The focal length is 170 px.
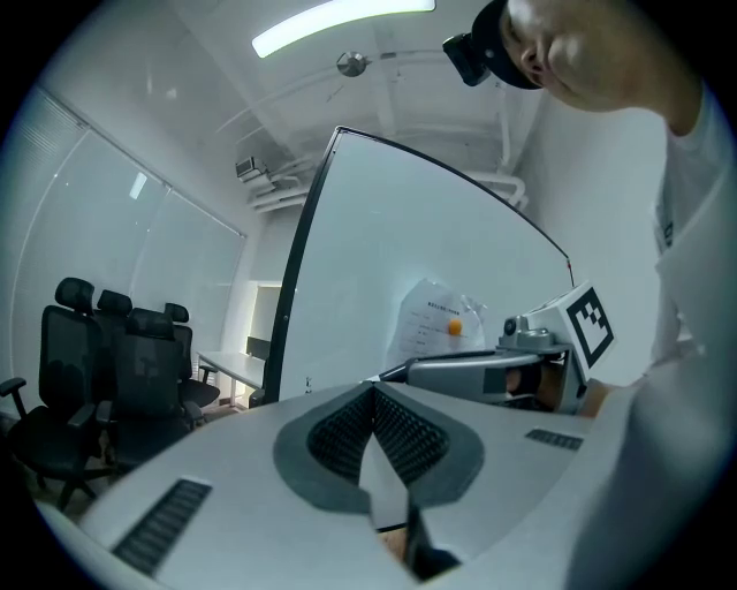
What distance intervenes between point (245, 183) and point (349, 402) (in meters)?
2.972

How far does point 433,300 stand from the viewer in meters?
0.292

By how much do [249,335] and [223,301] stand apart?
0.566 meters

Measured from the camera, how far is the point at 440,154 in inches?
69.49

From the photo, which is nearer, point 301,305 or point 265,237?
point 301,305

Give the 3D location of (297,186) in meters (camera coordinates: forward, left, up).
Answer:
(1.859, 0.883, 1.355)

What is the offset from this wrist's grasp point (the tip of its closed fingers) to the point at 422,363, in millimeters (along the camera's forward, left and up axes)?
(18, -33, 0)

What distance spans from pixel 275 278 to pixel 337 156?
2116 millimetres

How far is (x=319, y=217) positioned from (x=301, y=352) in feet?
0.696

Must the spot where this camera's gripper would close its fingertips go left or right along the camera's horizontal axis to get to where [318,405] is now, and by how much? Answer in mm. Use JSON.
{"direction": "left", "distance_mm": 33}

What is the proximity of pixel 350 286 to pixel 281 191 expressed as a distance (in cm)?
236.2

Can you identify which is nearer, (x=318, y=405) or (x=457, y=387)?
(x=318, y=405)

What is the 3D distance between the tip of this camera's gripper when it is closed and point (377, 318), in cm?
15.3

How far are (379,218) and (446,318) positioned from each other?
0.216 meters

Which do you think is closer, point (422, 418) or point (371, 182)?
point (422, 418)

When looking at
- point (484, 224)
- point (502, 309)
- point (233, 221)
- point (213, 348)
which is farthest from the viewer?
point (233, 221)

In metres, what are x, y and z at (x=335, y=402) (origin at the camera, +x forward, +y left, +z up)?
(0.079, 0.017, -0.055)

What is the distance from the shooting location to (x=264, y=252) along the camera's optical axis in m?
2.212

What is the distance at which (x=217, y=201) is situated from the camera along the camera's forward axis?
1575mm

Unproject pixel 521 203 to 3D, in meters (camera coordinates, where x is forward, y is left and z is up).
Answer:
(1.418, -1.675, 1.015)

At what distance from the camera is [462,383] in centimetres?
10.9

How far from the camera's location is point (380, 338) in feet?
0.844

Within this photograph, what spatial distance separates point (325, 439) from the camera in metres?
0.060

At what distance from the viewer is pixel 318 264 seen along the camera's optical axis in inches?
9.97

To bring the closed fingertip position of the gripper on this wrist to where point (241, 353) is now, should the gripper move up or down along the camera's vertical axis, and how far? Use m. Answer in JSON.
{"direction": "down", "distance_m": 0.697}

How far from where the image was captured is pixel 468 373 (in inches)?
4.30

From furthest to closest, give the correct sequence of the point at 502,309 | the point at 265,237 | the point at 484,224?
the point at 265,237 → the point at 484,224 → the point at 502,309
